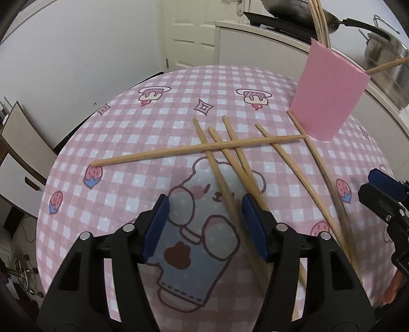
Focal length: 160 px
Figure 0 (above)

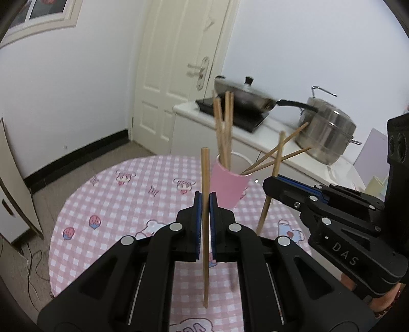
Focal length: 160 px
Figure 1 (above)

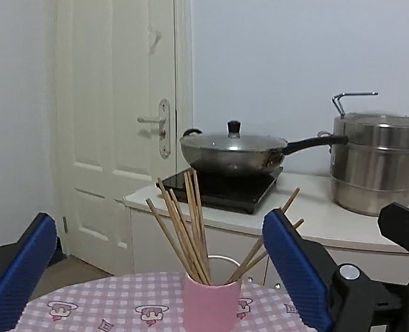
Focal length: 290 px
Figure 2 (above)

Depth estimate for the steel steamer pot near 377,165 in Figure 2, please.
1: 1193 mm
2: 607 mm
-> 2
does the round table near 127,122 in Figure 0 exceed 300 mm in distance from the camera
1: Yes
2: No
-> 2
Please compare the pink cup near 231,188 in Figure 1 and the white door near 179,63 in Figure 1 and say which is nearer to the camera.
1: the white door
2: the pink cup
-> 2
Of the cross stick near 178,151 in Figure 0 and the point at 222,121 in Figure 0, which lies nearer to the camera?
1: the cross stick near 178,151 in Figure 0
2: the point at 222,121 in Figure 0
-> 1
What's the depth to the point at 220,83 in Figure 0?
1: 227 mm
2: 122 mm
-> 1
